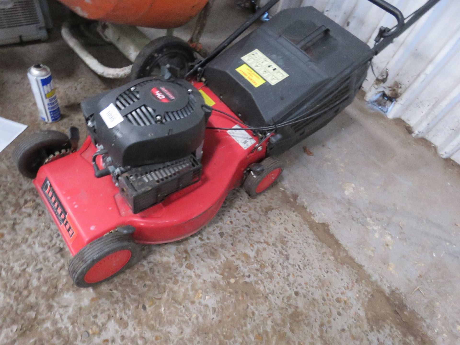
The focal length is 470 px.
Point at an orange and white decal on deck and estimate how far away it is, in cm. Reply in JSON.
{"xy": [58, 210], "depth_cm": 115.7}
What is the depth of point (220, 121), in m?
1.319
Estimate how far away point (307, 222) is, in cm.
146.3
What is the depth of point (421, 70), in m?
1.761
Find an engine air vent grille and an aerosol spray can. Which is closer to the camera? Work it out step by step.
Engine air vent grille: pixel (158, 181), depth ~ 106.8 cm
Aerosol spray can: pixel (44, 93), depth ~ 142.1 cm
Compare the depths: 106.8 < 142.1
Closer: engine air vent grille
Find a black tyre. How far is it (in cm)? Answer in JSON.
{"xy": [103, 259], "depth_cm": 110.6}
